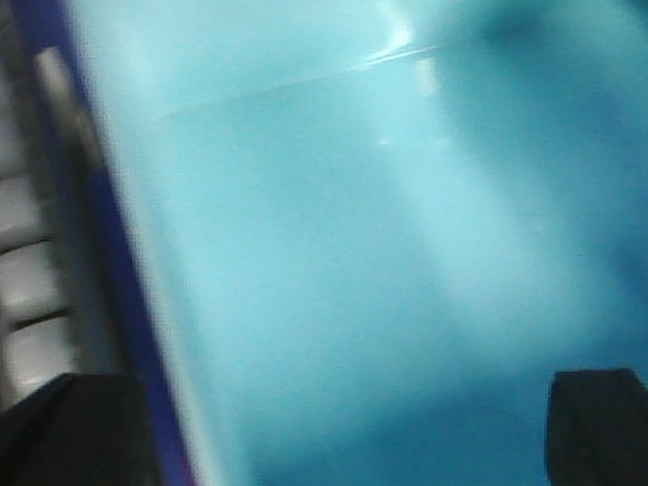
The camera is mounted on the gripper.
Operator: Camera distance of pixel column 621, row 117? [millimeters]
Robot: 361mm
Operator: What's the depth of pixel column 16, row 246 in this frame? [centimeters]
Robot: 33.4cm
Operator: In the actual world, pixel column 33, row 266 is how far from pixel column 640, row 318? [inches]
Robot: 10.6in
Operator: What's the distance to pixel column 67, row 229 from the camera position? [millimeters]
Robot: 333mm
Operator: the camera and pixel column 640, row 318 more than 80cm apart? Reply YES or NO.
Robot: NO
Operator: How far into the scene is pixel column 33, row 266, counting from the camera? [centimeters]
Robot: 32.7cm
